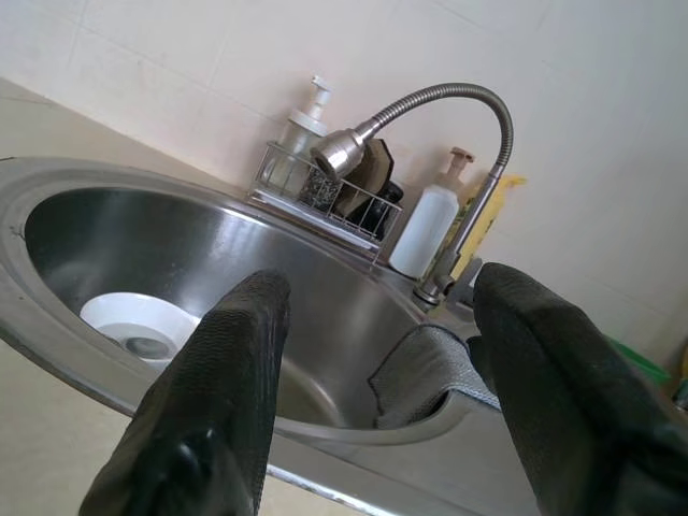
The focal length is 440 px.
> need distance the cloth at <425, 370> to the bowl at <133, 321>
30.9 centimeters
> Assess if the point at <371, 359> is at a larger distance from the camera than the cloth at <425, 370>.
yes
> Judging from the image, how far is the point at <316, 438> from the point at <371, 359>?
30.7 centimeters
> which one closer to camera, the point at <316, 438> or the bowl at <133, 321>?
the point at <316, 438>
